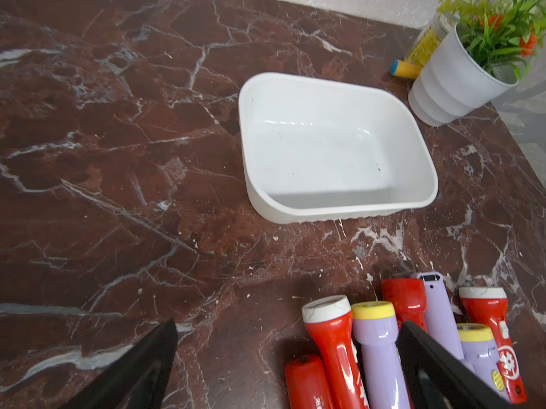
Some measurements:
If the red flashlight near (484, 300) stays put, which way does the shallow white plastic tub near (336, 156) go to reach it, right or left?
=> right
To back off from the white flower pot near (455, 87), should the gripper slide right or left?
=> left
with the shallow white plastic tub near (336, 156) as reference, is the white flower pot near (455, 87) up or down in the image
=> up
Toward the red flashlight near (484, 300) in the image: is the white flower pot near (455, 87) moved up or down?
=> down
